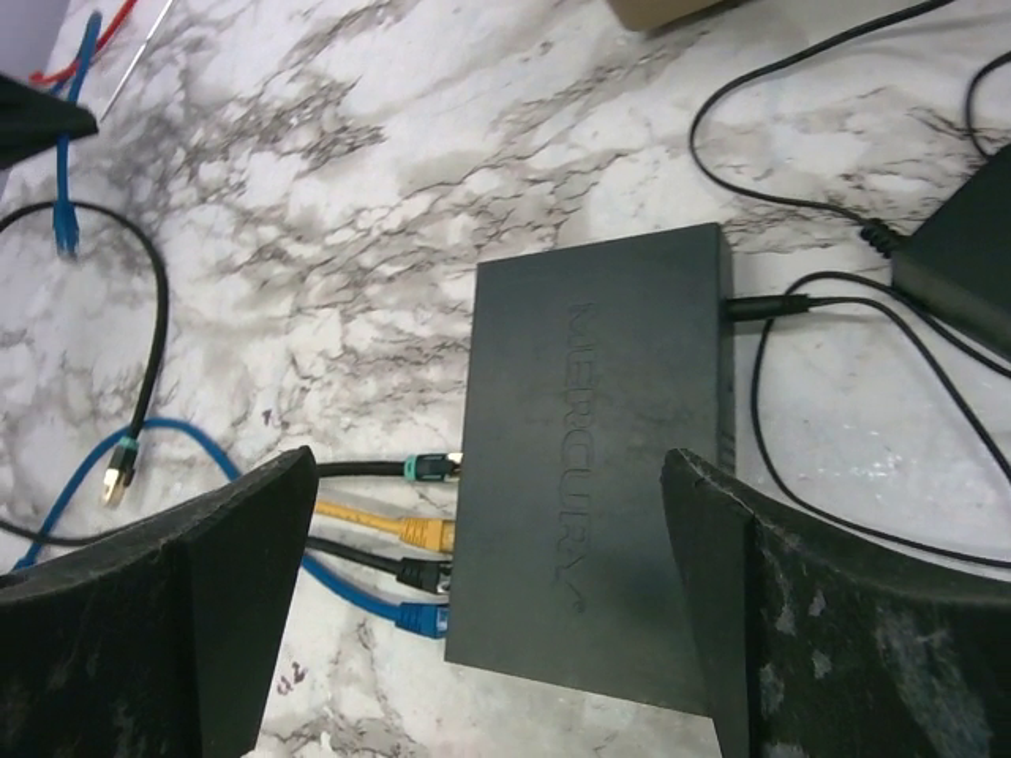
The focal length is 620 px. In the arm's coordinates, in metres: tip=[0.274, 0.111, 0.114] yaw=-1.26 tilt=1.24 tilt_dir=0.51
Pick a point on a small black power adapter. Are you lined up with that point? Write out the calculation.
Small black power adapter: pixel (953, 267)
Where the gripper would land if lowered straight down: (605, 498)
Offset right in the picture ≈ 0.109 m
Offset up in the picture ≈ 0.053 m
Picture right, in the arm's axes = (cos(yaw), sin(yaw)) = (cos(-1.26), sin(-1.26)) = (0.306, -0.952)
Picture up, in the arm's axes = (-sin(yaw), cos(yaw)) = (0.952, 0.306)
Move = offset right * picture right + offset up * picture up = 0.109 * (0.306, -0.952) + 0.053 * (0.952, 0.306) = (0.084, -0.088) m
New position = tip + move = (0.274, 0.111) + (0.084, -0.088) = (0.358, 0.023) m
Distance to move = sqrt(0.084^2 + (-0.088)^2) = 0.122 m
Lined up (within 0.02 m)? 0.122 >= 0.02, so no
